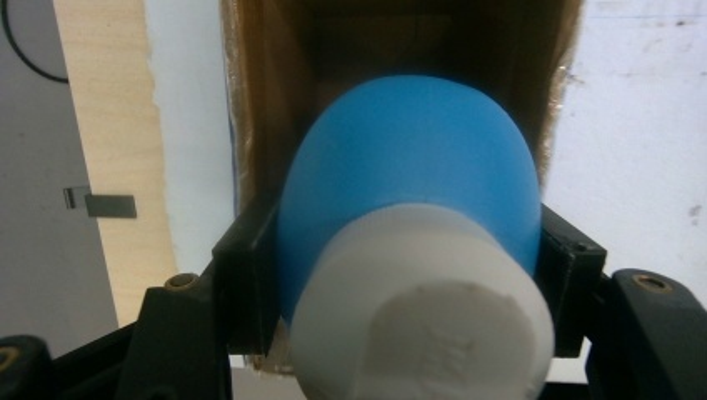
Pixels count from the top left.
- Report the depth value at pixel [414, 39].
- 25.2cm
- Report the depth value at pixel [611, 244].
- 28.4cm
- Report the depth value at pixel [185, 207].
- 29.1cm
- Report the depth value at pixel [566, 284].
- 7.6cm
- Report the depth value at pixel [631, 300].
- 6.5cm
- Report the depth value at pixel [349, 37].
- 25.3cm
